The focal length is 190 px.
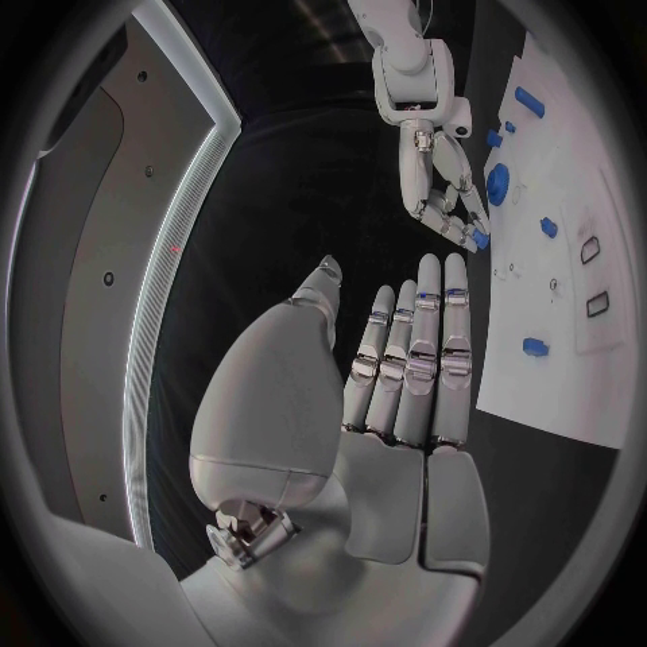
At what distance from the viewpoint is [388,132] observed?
25.11 inches

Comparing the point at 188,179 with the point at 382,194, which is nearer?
the point at 382,194

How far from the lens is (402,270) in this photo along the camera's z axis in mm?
587

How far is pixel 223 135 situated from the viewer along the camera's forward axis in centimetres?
111.5

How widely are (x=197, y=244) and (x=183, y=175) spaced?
570mm

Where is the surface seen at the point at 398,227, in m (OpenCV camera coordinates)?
(0.256, -0.285, 0.596)

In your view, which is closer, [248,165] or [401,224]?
[401,224]

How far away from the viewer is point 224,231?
3.021 feet

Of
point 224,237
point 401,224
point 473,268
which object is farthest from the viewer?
point 224,237

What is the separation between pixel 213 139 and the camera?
42.49 inches

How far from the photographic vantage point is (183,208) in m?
1.074

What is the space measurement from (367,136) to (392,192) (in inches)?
12.37

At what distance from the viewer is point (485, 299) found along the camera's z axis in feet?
0.737

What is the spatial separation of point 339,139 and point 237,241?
649mm

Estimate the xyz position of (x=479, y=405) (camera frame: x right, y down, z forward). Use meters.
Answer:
(0.211, 0.087, 0.194)

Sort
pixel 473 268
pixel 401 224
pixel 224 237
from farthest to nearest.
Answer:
pixel 224 237, pixel 401 224, pixel 473 268

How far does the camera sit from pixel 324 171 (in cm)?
71.7

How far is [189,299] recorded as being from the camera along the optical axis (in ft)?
3.119

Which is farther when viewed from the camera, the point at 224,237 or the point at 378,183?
the point at 224,237

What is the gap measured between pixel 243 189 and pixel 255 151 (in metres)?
0.284

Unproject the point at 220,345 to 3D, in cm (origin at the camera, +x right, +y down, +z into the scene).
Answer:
(-48.2, 7.0, 75.5)

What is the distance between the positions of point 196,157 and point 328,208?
1.348 metres

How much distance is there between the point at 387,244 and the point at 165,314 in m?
1.509
